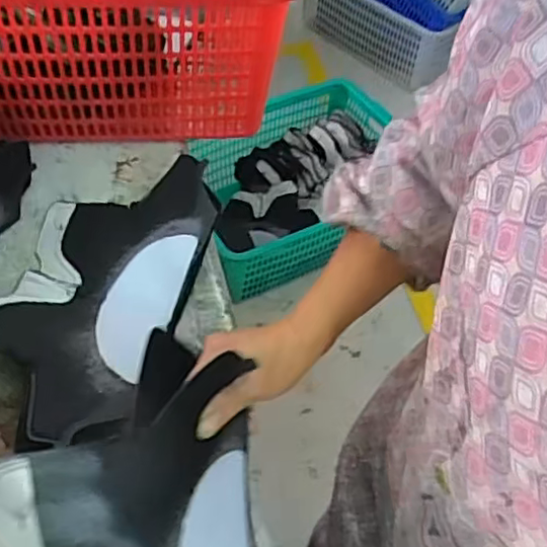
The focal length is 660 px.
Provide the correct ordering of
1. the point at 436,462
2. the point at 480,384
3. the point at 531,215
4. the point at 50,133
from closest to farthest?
the point at 531,215, the point at 480,384, the point at 436,462, the point at 50,133

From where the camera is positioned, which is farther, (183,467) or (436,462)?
(183,467)

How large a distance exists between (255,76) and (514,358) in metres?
0.58

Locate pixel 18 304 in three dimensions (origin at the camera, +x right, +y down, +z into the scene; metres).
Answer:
(-0.253, 0.031, 0.646)

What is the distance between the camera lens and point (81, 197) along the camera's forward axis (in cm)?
76.6

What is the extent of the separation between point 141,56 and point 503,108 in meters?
0.52

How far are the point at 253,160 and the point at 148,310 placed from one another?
1.00 meters

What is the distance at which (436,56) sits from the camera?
1.88 m

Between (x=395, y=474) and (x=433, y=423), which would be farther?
(x=395, y=474)

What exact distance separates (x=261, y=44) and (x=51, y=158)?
0.30m

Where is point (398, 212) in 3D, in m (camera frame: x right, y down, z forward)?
(0.087, -0.043, 0.468)

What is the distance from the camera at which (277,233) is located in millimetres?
1548

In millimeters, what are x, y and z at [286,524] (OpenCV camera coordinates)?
(23, 481, 1305)

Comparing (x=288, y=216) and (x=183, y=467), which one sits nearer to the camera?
(x=183, y=467)

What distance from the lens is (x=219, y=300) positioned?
717 millimetres

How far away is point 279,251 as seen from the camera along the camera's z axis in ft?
4.63

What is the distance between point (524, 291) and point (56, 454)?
313 mm

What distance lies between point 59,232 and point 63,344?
0.557 feet

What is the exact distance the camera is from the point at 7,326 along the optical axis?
1.990 ft

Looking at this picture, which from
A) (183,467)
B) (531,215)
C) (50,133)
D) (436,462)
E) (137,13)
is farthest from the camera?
(50,133)

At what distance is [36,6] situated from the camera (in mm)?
630

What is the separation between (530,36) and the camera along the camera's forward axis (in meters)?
0.27

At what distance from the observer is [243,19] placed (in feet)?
2.27
